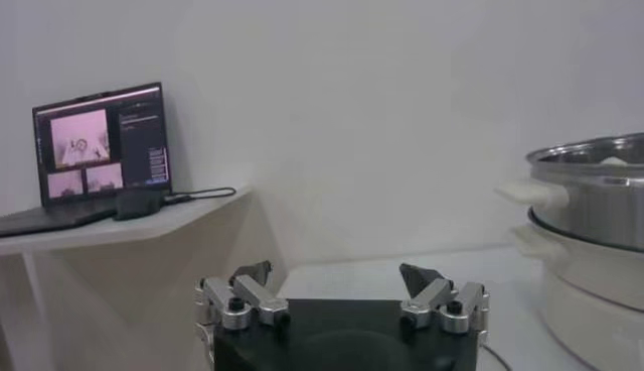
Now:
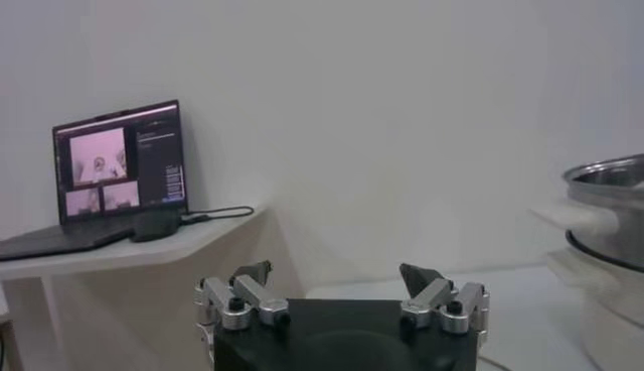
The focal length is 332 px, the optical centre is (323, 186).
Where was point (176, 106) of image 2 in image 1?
[159, 88]
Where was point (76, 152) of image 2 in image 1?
[58, 134]
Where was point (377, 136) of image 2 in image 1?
[359, 120]
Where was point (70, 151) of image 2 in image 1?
[51, 133]
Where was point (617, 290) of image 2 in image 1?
[567, 260]
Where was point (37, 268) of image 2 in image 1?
[18, 245]
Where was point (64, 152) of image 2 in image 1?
[45, 134]
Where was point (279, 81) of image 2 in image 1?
[262, 64]
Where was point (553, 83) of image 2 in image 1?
[528, 70]
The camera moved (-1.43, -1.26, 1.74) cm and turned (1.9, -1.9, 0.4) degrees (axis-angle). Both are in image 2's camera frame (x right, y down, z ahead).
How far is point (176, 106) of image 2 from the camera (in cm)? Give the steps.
Same point in image 1: (159, 88)
Lens distortion: small
Without the rotation = (159, 88) rotated by (-1.9, 1.9, -0.4) degrees = (173, 102)
Shift in y = 102 - 106 = -4 px, too small to triangulate
Estimated depth: about 74.7 cm
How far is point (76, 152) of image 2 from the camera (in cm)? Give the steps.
Same point in image 1: (58, 134)
Lens distortion: small
Without the rotation = (58, 134) rotated by (-1.9, 1.9, -0.4) degrees = (76, 148)
Shift in y = 148 - 152 = -4 px, too small to triangulate
Estimated depth: about 80.6 cm
